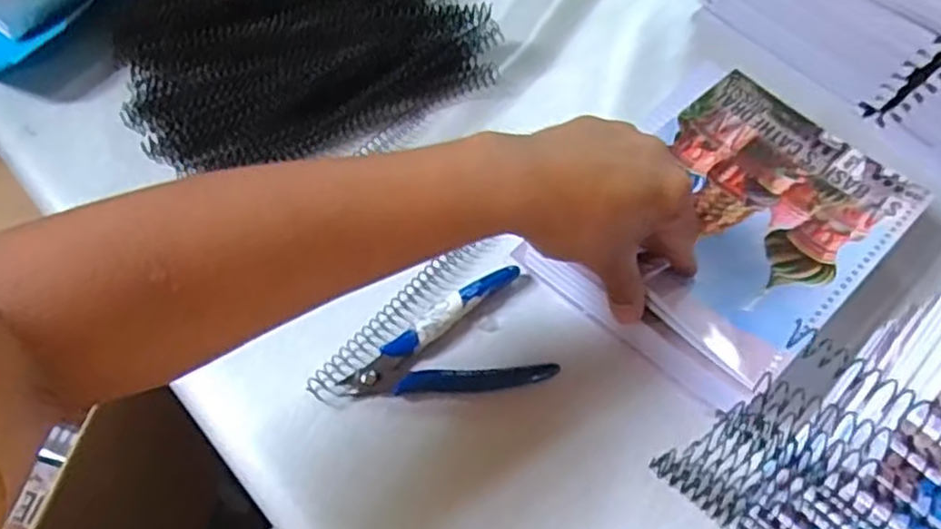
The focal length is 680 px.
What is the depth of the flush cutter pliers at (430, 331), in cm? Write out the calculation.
Opposite edges: (339, 386), (558, 366)
Real size across the view ~ 12.5 cm
Apparent size = sqrt((558 - 339)**2 + (386 - 366)**2) = 220 px
Distance = focal length * real size / apparent size = 680 * 12.5 / 220 = 38.6 cm
